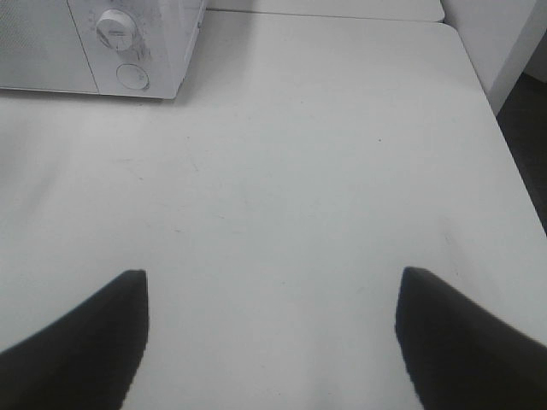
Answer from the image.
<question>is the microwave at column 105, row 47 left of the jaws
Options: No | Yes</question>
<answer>Yes</answer>
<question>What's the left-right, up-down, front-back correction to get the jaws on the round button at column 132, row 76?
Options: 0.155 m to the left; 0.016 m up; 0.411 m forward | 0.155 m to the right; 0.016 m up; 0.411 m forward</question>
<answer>0.155 m to the left; 0.016 m up; 0.411 m forward</answer>
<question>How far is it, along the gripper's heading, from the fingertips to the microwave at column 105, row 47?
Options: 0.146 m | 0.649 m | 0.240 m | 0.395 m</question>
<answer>0.395 m</answer>
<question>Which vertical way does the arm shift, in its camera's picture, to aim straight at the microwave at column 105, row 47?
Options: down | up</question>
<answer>up</answer>
